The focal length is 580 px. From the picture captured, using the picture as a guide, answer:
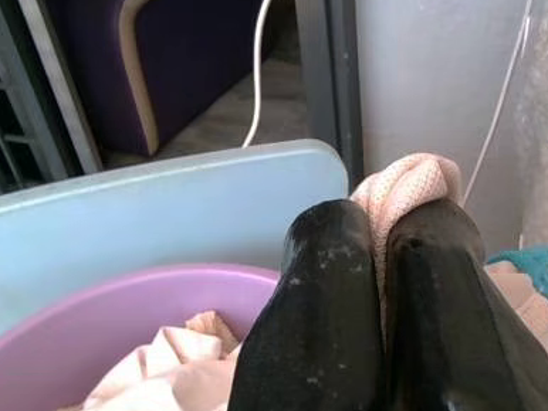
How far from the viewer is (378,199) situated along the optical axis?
0.089 meters

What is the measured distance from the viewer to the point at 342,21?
0.853 meters

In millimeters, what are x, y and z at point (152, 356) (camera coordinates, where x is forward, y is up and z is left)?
(466, -119, 94)

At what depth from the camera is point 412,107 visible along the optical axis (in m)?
0.928

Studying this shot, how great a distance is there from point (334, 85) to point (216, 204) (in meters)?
0.449

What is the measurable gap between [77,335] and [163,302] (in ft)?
0.239

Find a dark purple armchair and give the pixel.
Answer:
[145,10]

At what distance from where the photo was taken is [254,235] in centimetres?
54.7

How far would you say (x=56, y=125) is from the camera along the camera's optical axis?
4.484ft

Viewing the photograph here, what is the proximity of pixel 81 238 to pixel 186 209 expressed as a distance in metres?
0.096

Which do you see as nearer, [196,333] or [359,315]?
[359,315]

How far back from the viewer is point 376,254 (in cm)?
8.3

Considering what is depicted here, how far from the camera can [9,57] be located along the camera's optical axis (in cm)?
124.4

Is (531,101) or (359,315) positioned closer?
(359,315)

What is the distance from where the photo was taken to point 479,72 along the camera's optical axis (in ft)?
2.826

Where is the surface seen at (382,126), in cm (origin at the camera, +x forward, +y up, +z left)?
(96.6, 13.4, -18.5)

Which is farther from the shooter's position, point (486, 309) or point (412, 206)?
point (412, 206)

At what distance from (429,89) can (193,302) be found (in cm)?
58.1
